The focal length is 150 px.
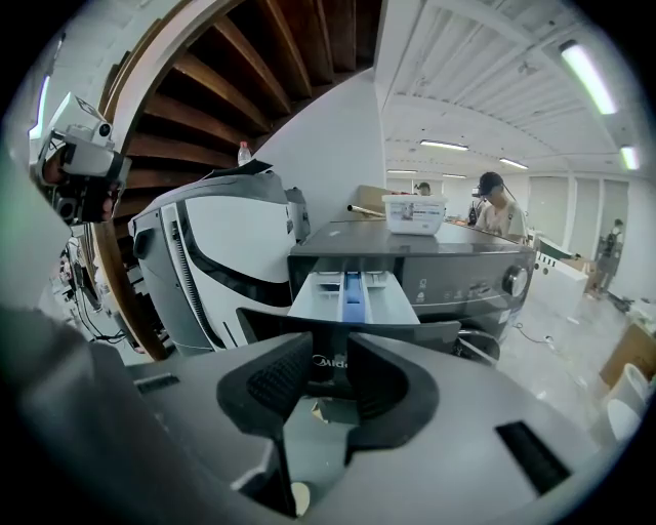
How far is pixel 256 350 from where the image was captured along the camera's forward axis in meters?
0.07

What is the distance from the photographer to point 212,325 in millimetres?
459

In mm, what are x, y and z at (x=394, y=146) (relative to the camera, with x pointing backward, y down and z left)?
(-3232, -2878, -1645)

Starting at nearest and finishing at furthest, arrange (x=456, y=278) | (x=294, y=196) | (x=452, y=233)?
(x=456, y=278)
(x=452, y=233)
(x=294, y=196)

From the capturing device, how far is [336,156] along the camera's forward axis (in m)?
1.40

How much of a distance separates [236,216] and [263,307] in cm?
30.4

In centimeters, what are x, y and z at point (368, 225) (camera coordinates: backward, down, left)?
(-58.8, -13.5, -15.4)

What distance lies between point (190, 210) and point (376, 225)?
2.086ft

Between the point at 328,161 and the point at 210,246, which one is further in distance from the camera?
the point at 328,161

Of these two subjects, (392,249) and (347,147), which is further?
(347,147)

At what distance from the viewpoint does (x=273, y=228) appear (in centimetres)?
50.5

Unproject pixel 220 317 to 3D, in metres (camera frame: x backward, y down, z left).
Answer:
(-0.455, 0.202, 0.377)

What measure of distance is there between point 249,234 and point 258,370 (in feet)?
1.49

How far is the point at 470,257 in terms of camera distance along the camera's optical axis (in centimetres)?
21.6

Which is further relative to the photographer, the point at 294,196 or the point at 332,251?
the point at 294,196

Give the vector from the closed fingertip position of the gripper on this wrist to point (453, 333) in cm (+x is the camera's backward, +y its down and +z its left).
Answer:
(-0.1, 1.3, -11.7)

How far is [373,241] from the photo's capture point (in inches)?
12.70

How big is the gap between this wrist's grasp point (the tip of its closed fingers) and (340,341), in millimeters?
19

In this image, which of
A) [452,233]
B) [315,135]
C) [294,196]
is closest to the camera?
[452,233]

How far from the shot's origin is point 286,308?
1.785 feet

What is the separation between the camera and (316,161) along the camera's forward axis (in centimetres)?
142.9

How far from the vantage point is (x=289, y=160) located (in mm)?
1427

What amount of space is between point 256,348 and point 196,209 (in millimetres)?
491

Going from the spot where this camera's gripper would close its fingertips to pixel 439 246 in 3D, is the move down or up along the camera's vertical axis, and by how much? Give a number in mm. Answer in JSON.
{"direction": "up", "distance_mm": 78}

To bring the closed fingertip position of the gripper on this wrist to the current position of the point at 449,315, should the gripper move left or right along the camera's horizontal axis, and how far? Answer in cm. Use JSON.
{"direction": "right", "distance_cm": 24.2}

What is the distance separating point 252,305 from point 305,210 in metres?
1.05

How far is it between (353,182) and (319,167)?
0.38 meters
